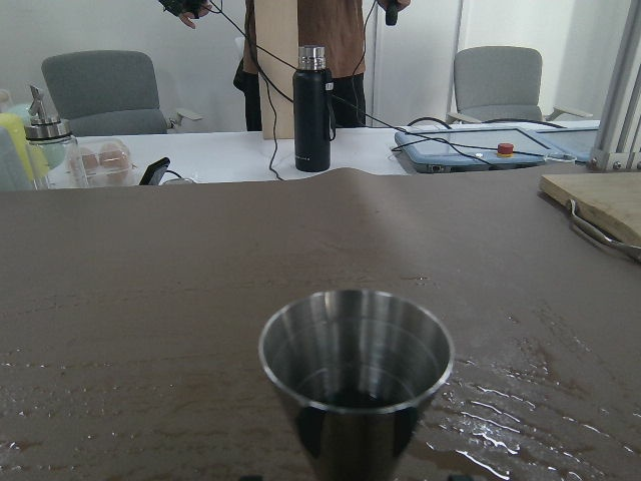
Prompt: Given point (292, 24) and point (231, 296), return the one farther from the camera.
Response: point (292, 24)

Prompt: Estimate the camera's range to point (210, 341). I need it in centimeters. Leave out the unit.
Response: 29

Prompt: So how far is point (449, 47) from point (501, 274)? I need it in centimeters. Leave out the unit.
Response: 228

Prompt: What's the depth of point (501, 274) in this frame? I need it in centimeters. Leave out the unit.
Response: 37

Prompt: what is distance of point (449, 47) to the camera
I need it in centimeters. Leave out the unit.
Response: 235

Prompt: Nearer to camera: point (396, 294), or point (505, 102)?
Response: point (396, 294)

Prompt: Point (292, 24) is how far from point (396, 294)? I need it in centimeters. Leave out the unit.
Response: 87

